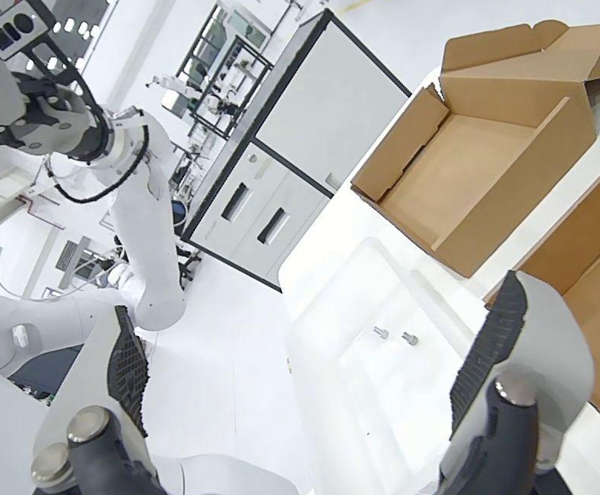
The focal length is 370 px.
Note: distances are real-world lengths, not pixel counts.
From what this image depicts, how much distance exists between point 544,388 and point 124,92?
611.0 cm

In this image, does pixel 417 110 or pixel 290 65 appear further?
pixel 290 65

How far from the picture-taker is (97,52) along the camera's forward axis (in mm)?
5093

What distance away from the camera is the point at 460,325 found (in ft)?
1.332

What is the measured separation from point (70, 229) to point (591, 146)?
6302mm

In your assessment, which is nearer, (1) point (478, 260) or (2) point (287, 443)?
(1) point (478, 260)

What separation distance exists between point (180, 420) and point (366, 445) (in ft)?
9.441

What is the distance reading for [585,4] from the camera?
61.15 inches

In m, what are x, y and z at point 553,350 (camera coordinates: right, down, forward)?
(0.054, 0.022, 0.072)

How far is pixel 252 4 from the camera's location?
5206 millimetres

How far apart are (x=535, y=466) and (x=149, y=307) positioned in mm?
621

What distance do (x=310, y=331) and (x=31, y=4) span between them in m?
0.476

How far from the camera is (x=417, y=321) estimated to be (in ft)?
1.519

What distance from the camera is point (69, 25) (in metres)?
5.017

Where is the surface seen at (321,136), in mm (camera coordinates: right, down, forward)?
(52, -323, 1121)

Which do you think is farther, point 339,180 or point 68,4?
point 68,4

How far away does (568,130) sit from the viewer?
1.244 feet

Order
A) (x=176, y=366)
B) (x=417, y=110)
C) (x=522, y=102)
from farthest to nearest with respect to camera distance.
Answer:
(x=176, y=366)
(x=417, y=110)
(x=522, y=102)

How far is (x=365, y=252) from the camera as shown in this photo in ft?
1.587

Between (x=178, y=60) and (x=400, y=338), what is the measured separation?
18.708 ft

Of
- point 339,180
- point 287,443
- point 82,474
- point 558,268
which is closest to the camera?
point 82,474

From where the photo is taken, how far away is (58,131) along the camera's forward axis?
38.0 centimetres

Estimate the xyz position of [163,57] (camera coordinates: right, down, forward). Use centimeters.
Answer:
(-184.0, -250.6, 520.5)
